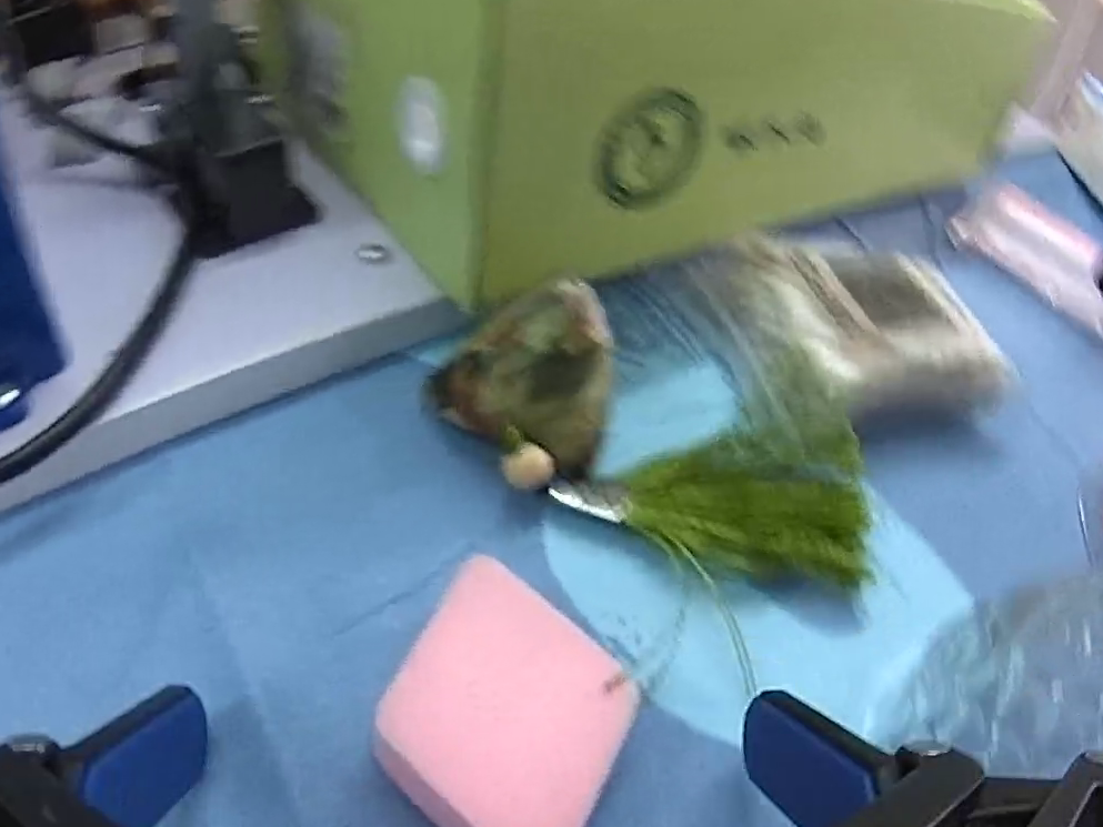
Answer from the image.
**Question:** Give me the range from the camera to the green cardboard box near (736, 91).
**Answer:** I'd estimate 0.195 metres.

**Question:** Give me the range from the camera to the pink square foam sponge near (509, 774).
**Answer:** I'd estimate 0.133 metres.

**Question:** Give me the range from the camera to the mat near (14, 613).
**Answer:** I'd estimate 0.161 metres.

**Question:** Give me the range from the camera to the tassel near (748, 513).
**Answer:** I'd estimate 0.188 metres.

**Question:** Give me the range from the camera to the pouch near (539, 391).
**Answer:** I'd estimate 0.179 metres.

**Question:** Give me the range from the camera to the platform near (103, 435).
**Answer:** I'd estimate 0.181 metres.

